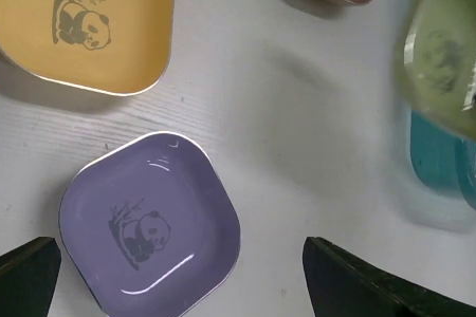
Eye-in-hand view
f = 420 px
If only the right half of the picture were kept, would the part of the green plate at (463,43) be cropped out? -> no
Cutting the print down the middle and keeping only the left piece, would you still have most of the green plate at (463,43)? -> no
